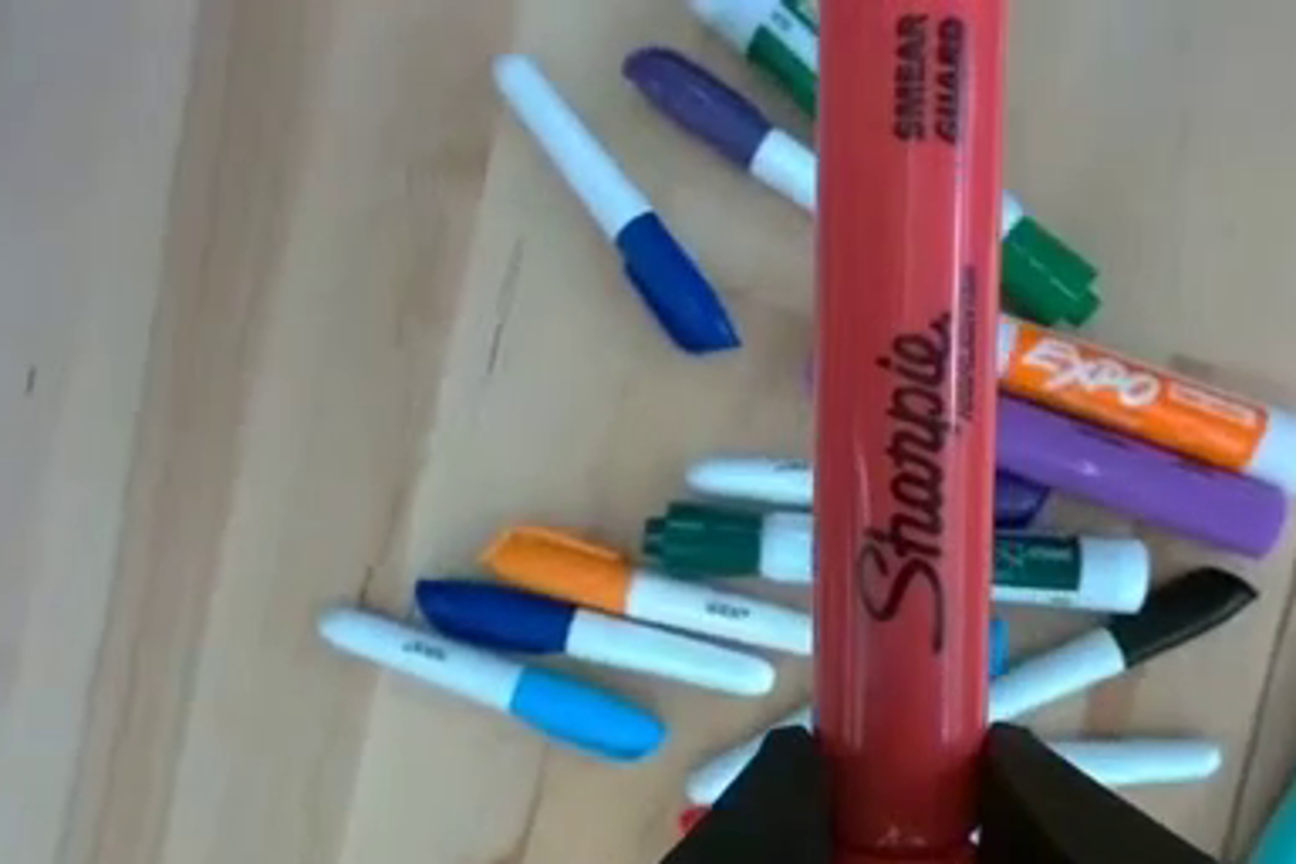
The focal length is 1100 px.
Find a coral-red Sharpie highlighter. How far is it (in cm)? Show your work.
Location: (882, 79)
Endpoints: (816, 569), (991, 573)
Size in the image = √((991 − 816)² + (573 − 569)²) = 175 px
Physical size ≈ 1.6 cm
Distance from the camera = focal length × physical size / size in the image = 1100 × 1.6 / 175 = 10.1 cm
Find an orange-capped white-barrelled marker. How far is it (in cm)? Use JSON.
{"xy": [538, 558], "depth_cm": 26.5}
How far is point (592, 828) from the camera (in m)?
0.279
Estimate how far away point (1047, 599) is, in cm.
26.5
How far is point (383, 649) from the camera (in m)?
0.265
